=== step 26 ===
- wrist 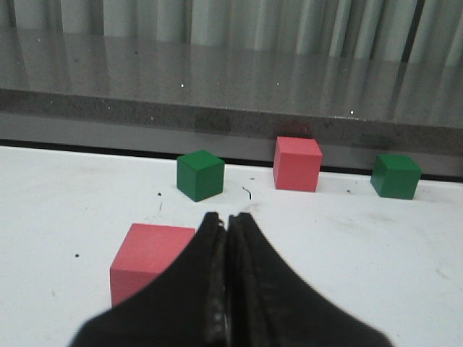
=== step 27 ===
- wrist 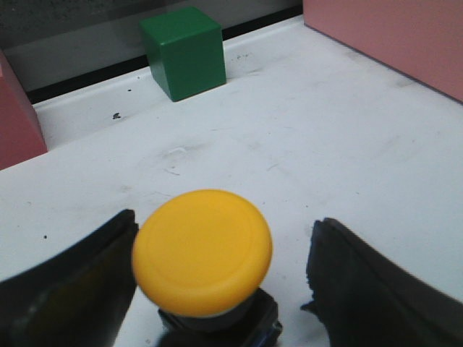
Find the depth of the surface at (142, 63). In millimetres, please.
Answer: 326
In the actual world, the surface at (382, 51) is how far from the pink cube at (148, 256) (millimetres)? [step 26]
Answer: 1063
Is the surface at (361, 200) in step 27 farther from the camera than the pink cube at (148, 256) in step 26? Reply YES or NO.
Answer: NO
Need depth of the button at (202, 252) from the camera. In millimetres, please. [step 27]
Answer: 92
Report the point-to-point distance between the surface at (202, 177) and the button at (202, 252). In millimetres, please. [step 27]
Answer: 128
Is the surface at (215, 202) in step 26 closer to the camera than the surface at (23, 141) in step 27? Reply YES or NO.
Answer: NO
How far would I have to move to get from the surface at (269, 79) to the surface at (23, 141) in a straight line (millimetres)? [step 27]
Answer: 187
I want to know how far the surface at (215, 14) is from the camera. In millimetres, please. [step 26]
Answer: 1077
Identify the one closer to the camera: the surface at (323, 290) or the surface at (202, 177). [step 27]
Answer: surface at (323, 290)
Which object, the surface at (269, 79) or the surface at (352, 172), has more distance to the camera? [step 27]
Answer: surface at (269, 79)
